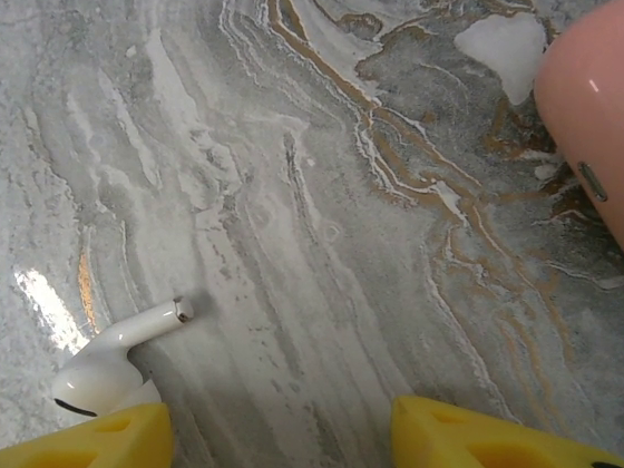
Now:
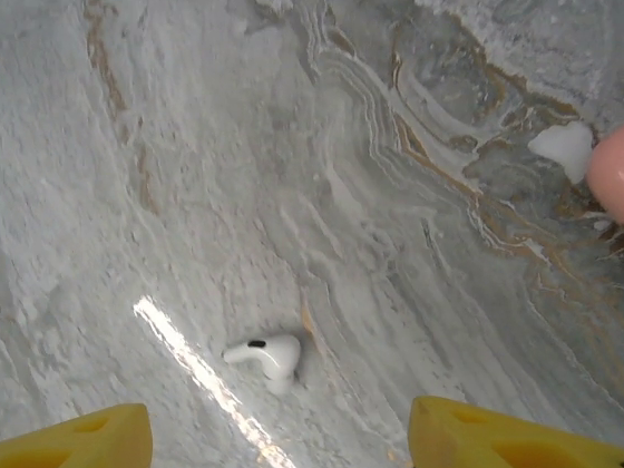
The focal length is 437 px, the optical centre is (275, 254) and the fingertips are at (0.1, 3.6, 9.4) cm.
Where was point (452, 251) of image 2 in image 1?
[326, 189]
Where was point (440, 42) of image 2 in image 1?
out of view
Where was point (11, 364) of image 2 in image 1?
out of view
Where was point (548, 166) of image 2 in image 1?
[480, 75]
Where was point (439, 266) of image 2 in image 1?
[303, 212]
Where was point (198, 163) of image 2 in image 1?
out of view
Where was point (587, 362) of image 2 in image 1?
[503, 381]
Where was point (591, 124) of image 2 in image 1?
[546, 19]
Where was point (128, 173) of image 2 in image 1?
out of view
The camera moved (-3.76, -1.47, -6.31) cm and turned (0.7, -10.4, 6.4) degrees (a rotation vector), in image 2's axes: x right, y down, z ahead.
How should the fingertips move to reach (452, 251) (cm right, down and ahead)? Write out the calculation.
In image 1: (326, 189)
Lens distortion: small
Corrected for the turn = (326, 189) rotated by (-0.7, 10.4, -6.4) degrees = (401, 182)
Parallax in y = 182 − 251 = -69 px
Pixels from centre = 182 − 254 = -72 px
Depth = (focal length × move down − pixels from centre × move ahead) ÷ parallax = (437 × (-1.47) − (-72) × (-6.31)) ÷ (-69) = (-642.39 − 454.32) ÷ (-69) = -1096.71 ÷ (-69) = 15.9 cm
Right of the camera = (x − centre x) × depth ÷ focal length = (452 − 275) × 15.9 ÷ 437 = 6.4 cm
Down from the camera = (y − centre y) × depth ÷ focal length = (251 − 254) × 15.9 ÷ 437 = -0.1 cm
Offset = (right, down, depth) − fingertips = (6.4, -0.1, 15.9) − (0.1, 3.6, 9.4) = (6.3, -3.7, 6.5) cm
Would the fingertips close on that exact spot? no
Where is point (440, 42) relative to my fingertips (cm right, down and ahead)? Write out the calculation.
In image 1: out of view, so can't triangulate
Estimated depth ≈ 16.6 cm
Right of the camera = (x − centre x) × depth ÷ focal length = (440 − 275) × 16.6 ÷ 437 = 6.3 cm
Down from the camera = (y − centre y) × depth ÷ focal length = (42 − 254) × 16.6 ÷ 437 = -8.1 cm
Offset = (right, down, depth) − fingertips = (6.3, -8.1, 16.6) − (0.1, 3.6, 9.4) = (6.2, -11.7, 7.2) cm
Would the fingertips close on that exact spot? no
